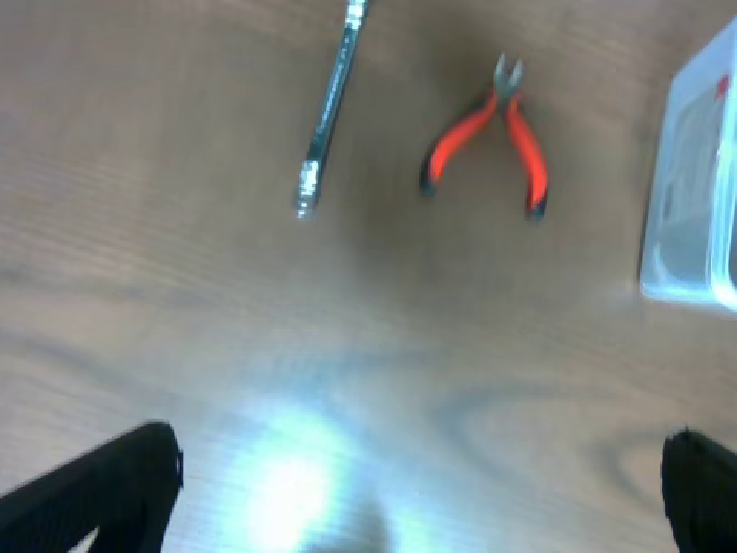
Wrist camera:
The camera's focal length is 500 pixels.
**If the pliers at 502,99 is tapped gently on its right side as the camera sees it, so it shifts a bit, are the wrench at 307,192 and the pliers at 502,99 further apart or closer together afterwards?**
closer together

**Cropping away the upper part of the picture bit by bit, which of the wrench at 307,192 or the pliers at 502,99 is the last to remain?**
the wrench

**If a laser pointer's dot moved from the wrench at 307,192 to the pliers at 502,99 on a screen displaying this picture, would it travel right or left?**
right

